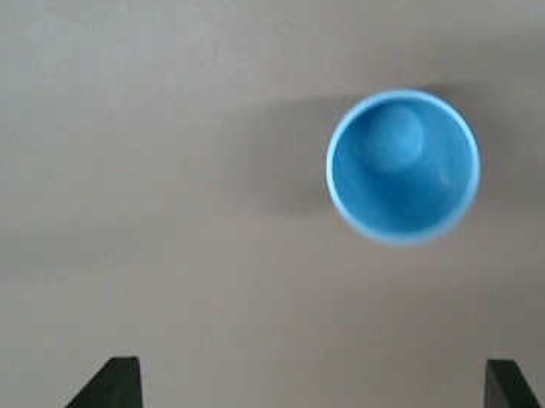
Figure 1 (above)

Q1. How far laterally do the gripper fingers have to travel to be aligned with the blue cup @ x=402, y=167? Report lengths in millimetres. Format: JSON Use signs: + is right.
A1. {"right_mm": 46}

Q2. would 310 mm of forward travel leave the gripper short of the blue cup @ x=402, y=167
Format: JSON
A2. {"estimate": false}

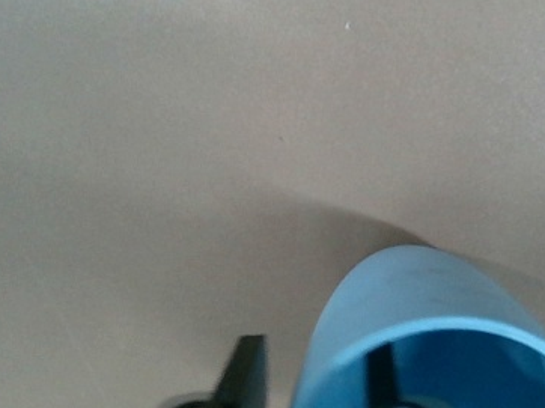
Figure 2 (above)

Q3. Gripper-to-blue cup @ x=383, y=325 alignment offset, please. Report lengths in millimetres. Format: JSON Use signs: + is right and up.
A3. {"right_mm": 17, "up_mm": 35}

